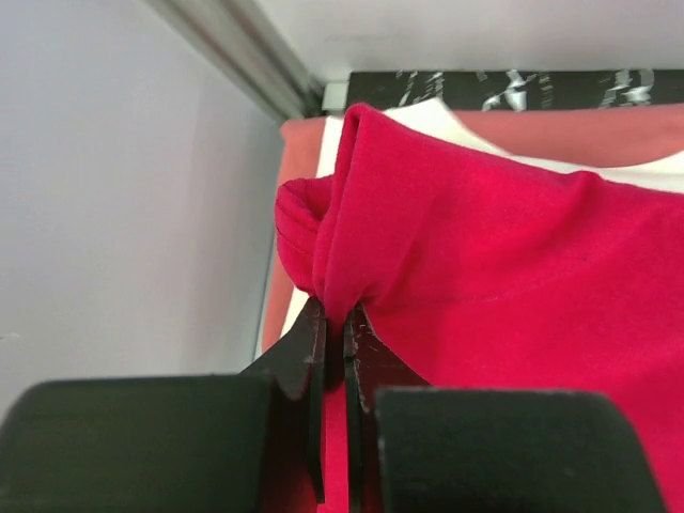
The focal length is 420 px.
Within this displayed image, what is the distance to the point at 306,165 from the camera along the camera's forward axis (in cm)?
25.9

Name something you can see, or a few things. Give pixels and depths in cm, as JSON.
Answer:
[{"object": "red t-shirt", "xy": [502, 278], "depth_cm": 16.8}]

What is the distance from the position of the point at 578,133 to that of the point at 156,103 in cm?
22.1

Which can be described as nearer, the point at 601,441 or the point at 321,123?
the point at 601,441

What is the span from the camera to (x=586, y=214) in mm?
173

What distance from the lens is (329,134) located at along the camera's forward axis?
0.799 ft

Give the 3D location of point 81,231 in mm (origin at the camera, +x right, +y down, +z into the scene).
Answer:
(-108, -12, 171)

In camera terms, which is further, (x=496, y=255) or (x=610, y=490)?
(x=496, y=255)

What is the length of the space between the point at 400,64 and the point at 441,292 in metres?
0.188

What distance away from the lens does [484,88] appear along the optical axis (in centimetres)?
26.8

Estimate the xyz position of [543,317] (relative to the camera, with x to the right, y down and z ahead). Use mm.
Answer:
(82, 24, 170)

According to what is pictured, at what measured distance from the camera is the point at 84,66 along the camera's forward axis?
0.531 ft

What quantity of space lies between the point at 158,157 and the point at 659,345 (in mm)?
238

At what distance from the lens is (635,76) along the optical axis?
9.55 inches

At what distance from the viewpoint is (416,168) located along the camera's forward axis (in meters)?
0.144

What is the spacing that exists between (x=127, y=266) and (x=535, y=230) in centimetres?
18.1

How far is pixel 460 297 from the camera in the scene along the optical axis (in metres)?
0.164

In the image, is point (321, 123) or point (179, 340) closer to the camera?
point (179, 340)
